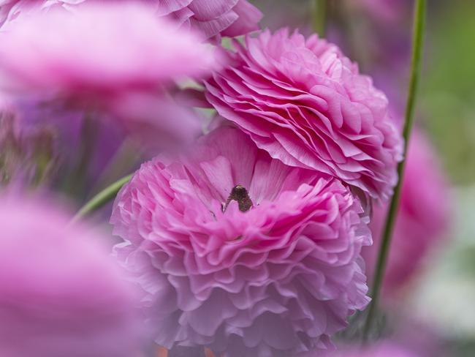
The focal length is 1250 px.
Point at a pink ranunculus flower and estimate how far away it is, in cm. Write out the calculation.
Location: (310, 109)
Edge pixels: (225, 53), (396, 164)
Span in pixels = √((396 - 225)² + (164 - 53)²) = 204 px
True span ≈ 7.0 cm
Distance = focal length · true span / span in pixels = 1250 · 7.0 / 204 = 42.9 cm
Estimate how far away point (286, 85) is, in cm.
43.0
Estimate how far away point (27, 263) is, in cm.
26.8
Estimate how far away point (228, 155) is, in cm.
42.6
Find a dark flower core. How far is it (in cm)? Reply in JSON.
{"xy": [240, 198], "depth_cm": 41.6}
